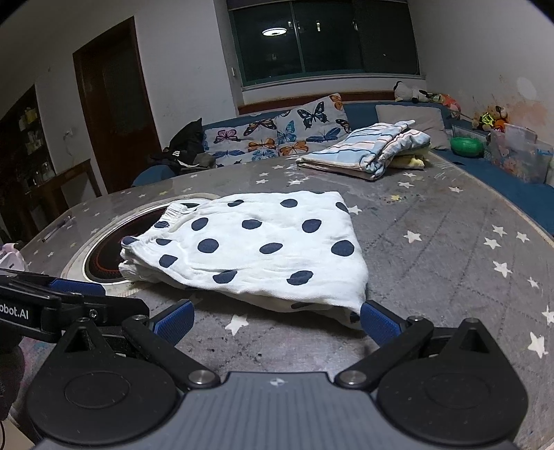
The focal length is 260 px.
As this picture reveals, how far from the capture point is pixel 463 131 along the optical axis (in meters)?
1.514

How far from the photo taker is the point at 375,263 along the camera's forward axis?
0.231 metres

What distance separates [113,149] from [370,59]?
9.858ft

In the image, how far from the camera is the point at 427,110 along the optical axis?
1637mm

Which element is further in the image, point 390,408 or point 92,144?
point 92,144

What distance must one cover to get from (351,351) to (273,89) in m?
2.638

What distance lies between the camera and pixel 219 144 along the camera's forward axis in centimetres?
189.3

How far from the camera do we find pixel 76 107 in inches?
73.71

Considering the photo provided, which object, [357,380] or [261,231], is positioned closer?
[357,380]

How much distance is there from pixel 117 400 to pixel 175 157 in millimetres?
1845

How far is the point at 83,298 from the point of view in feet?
0.318

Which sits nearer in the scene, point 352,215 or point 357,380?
point 357,380

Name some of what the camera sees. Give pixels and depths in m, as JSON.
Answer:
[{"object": "folded striped cloth", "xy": [366, 150], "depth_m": 0.414}]

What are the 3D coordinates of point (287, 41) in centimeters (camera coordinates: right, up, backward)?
(12.5, 211.7, -216.1)

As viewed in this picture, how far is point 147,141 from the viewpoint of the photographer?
2231mm

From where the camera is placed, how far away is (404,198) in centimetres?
33.7

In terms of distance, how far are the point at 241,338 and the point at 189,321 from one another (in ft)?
0.256

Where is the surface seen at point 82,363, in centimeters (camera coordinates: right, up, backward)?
(-5.2, -3.4, -4.9)
